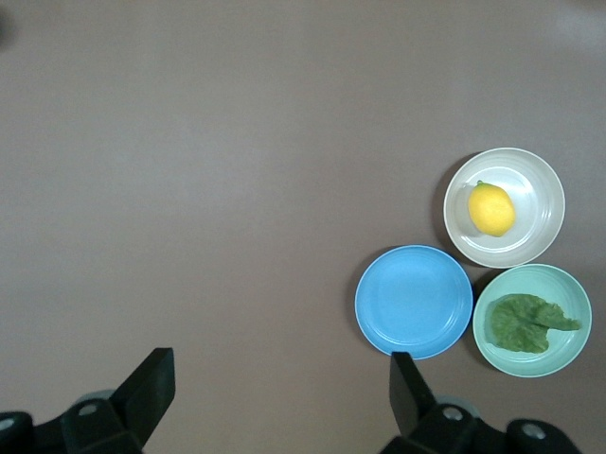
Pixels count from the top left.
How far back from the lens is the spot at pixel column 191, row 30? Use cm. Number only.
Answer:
60.4
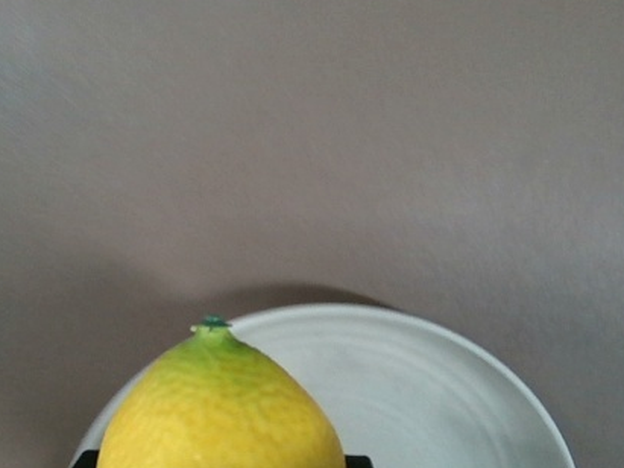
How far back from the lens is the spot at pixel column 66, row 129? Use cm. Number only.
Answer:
20.8
